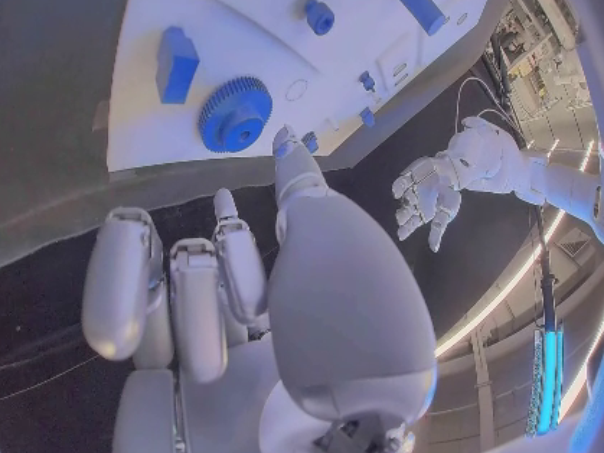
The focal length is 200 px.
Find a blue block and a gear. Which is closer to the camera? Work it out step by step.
Blue block: pixel (178, 64), depth ≈ 6.3 cm
Gear: pixel (235, 116), depth ≈ 12.4 cm
Comparison: 6.3 < 12.4
Closer to the camera: blue block
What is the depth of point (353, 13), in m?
0.10
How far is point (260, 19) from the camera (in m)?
0.08
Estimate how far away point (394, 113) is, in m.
0.41
